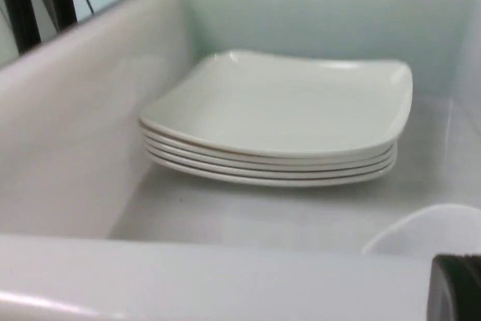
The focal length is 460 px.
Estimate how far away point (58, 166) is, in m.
0.318
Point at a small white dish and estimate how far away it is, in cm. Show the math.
Location: (259, 104)
Endpoints: (162, 97), (409, 113)
Apparent span = √((409 - 162)² + (113 - 97)²) = 248 px
True span ≈ 25.8 cm
Distance from the camera = focal length × true span / apparent span = 460 × 25.8 / 248 = 47.9 cm
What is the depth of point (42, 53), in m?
0.328
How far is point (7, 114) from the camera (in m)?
0.275
